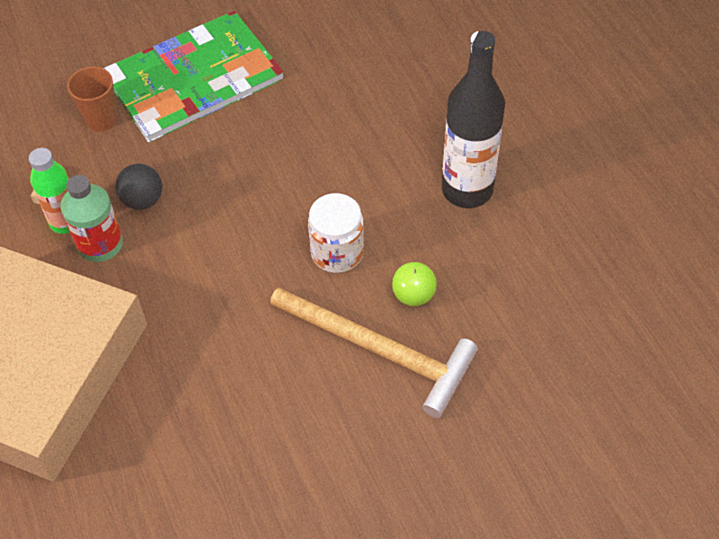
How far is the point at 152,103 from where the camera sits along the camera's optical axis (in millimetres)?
1707

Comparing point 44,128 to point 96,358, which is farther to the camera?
point 44,128

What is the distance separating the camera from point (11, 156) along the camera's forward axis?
1673 mm

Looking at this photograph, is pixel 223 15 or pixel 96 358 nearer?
pixel 96 358

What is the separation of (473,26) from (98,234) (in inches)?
27.79

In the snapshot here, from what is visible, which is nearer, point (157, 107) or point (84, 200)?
point (84, 200)

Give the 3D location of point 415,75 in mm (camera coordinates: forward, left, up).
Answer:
(1750, -88, 305)

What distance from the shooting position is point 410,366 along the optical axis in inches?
56.97

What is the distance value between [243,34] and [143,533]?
2.711 ft

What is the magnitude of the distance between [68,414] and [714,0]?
1.221 metres

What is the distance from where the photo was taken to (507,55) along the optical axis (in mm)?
1771

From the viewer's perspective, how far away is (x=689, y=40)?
178.1 centimetres

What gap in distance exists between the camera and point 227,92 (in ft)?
5.635

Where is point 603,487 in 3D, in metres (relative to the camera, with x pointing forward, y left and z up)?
(1.370, -0.301, -0.269)

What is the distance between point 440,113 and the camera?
170.6 cm

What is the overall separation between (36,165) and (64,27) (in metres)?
0.432

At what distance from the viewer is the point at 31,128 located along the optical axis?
67.08 inches
